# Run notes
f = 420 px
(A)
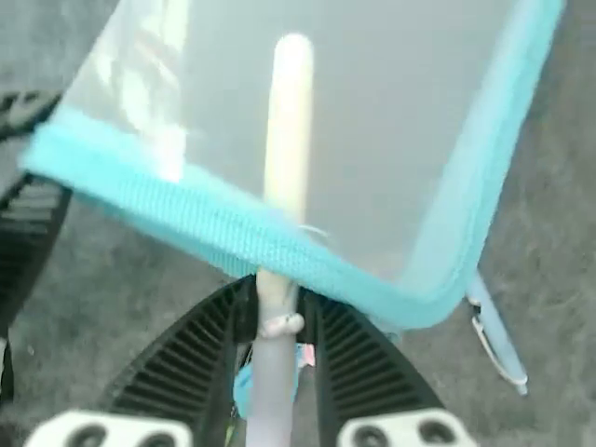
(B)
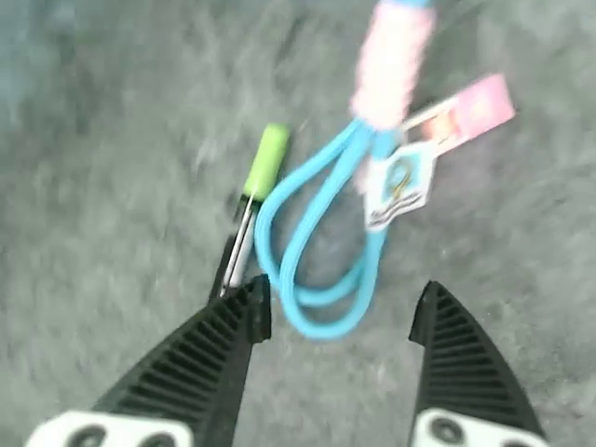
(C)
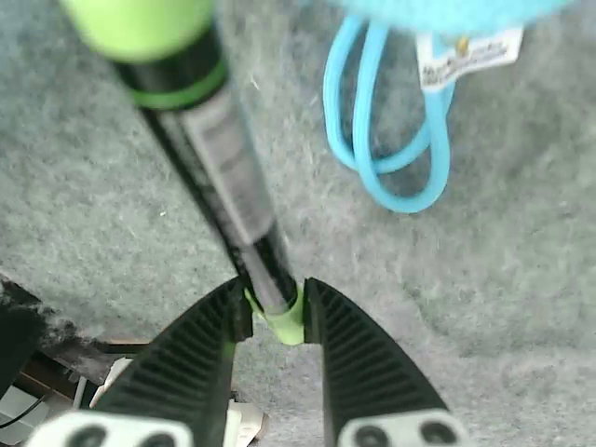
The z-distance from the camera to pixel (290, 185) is 17.0 centimetres.
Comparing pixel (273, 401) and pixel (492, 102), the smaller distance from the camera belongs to pixel (492, 102).
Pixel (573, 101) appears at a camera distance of 14.0 centimetres.
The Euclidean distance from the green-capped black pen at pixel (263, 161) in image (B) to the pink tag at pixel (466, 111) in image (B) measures 7.5 centimetres.
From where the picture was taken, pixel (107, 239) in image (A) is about 22.5 centimetres away.
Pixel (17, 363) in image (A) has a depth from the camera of 24.4 centimetres.
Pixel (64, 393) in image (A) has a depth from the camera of 24.8 centimetres.
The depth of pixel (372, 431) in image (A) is 7.7 centimetres.
